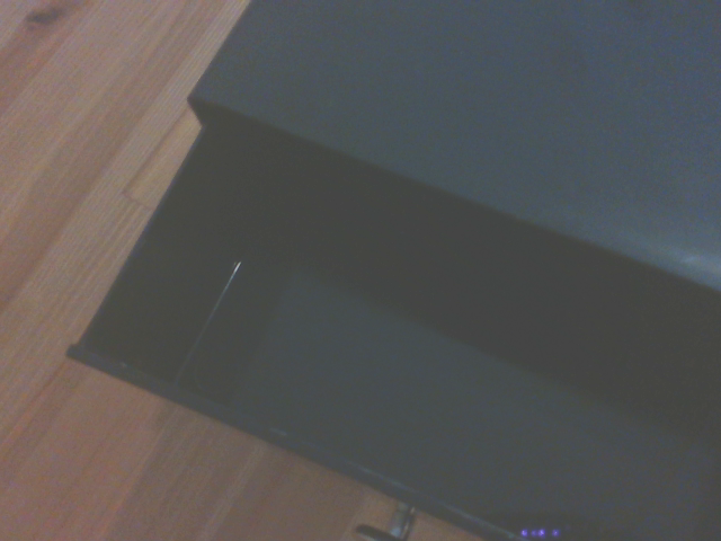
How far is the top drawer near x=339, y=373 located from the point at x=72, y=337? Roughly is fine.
13 centimeters.
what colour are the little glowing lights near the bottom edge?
purple-blue
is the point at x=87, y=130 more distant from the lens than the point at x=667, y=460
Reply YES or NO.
YES.
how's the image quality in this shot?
it's dim, grainy and a bit blurry, with a hazy, washed-out look.
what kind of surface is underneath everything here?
wood with visible planks and grain
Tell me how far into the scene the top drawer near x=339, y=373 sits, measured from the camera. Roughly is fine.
30 centimeters.
